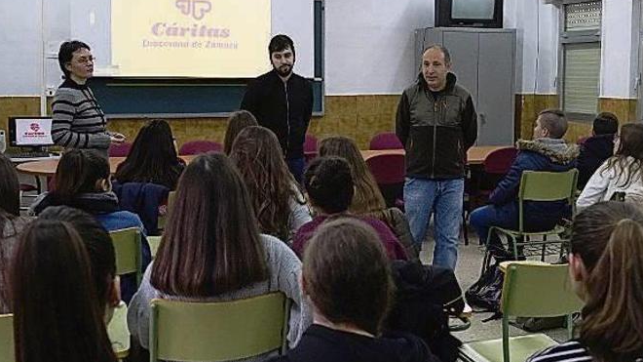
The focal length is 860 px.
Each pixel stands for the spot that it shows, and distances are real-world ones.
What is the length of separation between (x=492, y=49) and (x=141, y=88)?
3.83m

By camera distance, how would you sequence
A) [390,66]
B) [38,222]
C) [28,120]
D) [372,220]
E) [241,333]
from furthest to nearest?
[390,66] > [28,120] > [372,220] > [241,333] > [38,222]

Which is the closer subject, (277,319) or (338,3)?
(277,319)

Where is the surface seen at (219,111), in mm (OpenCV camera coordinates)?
(-1043, -710, 8843)

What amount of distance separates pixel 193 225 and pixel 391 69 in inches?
299

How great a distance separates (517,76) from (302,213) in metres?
7.29

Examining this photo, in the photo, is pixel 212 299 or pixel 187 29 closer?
pixel 212 299

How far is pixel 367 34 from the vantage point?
9.60 m

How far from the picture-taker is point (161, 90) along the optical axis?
8572mm

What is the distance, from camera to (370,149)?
800 centimetres

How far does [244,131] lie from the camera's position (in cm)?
341

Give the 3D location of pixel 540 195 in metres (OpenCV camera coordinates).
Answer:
(1.35, 0.09, 5.23)

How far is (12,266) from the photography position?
4.72 feet

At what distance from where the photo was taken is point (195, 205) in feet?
7.88

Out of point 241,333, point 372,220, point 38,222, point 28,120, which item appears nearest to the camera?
point 38,222

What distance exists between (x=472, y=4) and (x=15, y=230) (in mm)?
7583

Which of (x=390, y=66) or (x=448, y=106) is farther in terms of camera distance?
(x=390, y=66)

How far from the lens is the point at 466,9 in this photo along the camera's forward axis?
30.7 feet

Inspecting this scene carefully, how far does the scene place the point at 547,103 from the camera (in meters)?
10.0

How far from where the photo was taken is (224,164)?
8.08ft

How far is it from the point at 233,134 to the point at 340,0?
558 cm

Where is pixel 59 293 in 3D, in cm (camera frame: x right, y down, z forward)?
(-42, 18, 141)

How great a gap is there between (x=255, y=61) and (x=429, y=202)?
4273 millimetres
